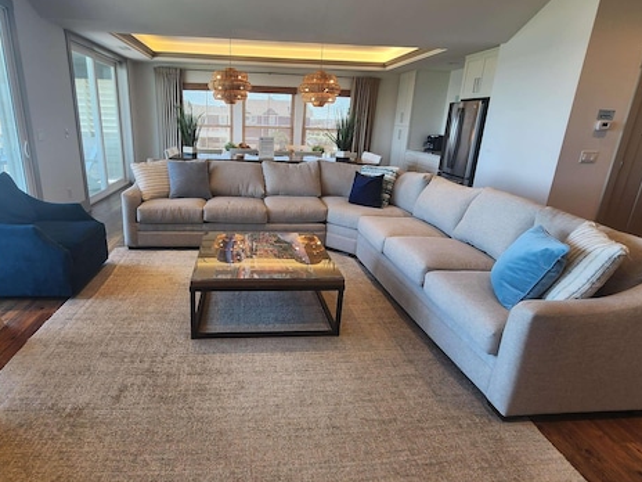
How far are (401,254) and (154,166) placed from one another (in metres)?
2.83

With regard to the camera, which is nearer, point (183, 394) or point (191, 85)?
point (183, 394)

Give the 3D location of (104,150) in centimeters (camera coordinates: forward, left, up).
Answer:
(584, 381, 159)

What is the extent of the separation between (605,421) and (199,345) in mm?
2185

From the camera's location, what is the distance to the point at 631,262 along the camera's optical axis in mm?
2026

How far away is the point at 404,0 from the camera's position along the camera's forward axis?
3.99 meters

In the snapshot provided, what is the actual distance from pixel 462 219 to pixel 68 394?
300 centimetres

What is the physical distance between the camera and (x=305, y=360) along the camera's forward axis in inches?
87.1

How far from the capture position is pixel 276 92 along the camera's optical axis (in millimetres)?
8229

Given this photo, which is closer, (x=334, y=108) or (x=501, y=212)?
(x=501, y=212)

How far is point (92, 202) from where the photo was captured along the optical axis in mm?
5202

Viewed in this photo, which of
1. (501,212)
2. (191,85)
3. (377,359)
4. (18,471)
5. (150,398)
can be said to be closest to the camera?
(18,471)

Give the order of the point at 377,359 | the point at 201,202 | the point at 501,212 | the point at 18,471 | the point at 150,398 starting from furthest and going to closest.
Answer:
the point at 201,202
the point at 501,212
the point at 377,359
the point at 150,398
the point at 18,471

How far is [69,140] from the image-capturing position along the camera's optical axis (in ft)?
14.2

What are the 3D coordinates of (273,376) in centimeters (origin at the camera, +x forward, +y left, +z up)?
(205, 28, -75)

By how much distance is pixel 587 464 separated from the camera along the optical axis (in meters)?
1.79

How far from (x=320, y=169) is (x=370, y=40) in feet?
6.27

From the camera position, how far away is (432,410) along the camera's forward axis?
1.95 m

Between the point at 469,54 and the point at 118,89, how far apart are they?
6444 millimetres

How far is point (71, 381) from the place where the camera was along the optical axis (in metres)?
1.80

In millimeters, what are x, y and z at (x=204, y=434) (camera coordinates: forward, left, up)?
(1615, 539, -869)

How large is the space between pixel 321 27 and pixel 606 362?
4.22 m

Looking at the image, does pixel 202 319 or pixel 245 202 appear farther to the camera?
pixel 245 202
